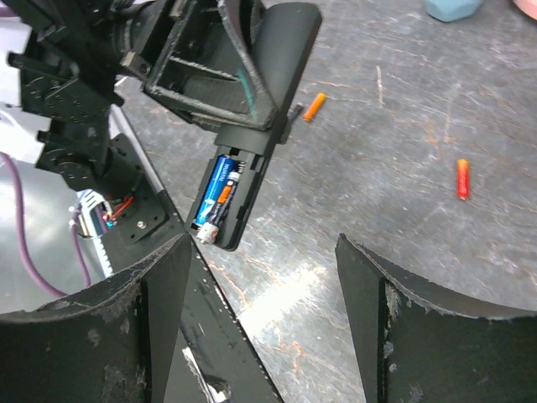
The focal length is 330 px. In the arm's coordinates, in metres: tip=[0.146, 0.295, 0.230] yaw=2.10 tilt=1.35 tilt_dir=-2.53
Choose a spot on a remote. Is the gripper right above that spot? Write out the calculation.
Remote: pixel (267, 75)
Where the gripper would land: (333, 308)
Error right in the image ≈ 0.005 m, after correcting for the viewing angle (in raw pixels, the point is left of the landing spot)
Error up in the image ≈ 0.097 m
Image right, in the arm's axes = (cos(yaw), sin(yaw)) = (cos(2.10), sin(2.10)) = (-0.505, 0.863)
Image up, in the arm's axes = (-sin(yaw), cos(yaw)) = (-0.863, -0.505)
Move = error right × image right + error up × image up = 0.005 × (-0.505, 0.863) + 0.097 × (-0.863, -0.505) = (-0.086, -0.045) m
Target = tip + move = (0.146, 0.295) + (-0.086, -0.045) = (0.060, 0.250) m
Length of the move = √((-0.086)² + (-0.045)²) = 0.097 m
Lined up (within 0.02 m)? 0.097 ≥ 0.02, so no
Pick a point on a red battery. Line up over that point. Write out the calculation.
Red battery: pixel (461, 178)
Where the gripper would land: (333, 308)
Error right in the image ≈ 0.147 m
Error up in the image ≈ 0.118 m
Image right, in the arm's axes = (cos(yaw), sin(yaw)) = (cos(2.10), sin(2.10)) = (-0.505, 0.863)
Image up, in the arm's axes = (-sin(yaw), cos(yaw)) = (-0.863, -0.505)
Move = error right × image right + error up × image up = 0.147 × (-0.505, 0.863) + 0.118 × (-0.863, -0.505) = (-0.176, 0.067) m
Target = tip + move = (0.146, 0.295) + (-0.176, 0.067) = (-0.030, 0.362) m
Length of the move = √((-0.176)² + 0.067²) = 0.188 m
Already lined up (within 0.02 m)? 0.188 ≥ 0.02, so no
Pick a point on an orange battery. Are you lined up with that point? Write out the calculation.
Orange battery: pixel (315, 106)
Where the gripper would land: (333, 308)
Error right in the image ≈ 0.003 m
Error up in the image ≈ 0.254 m
Image right, in the arm's axes = (cos(yaw), sin(yaw)) = (cos(2.10), sin(2.10)) = (-0.505, 0.863)
Image up, in the arm's axes = (-sin(yaw), cos(yaw)) = (-0.863, -0.505)
Move = error right × image right + error up × image up = 0.003 × (-0.505, 0.863) + 0.254 × (-0.863, -0.505) = (-0.221, -0.126) m
Target = tip + move = (0.146, 0.295) + (-0.221, -0.126) = (-0.075, 0.169) m
Length of the move = √((-0.221)² + (-0.126)²) = 0.254 m
Lined up (within 0.02 m)? 0.254 ≥ 0.02, so no
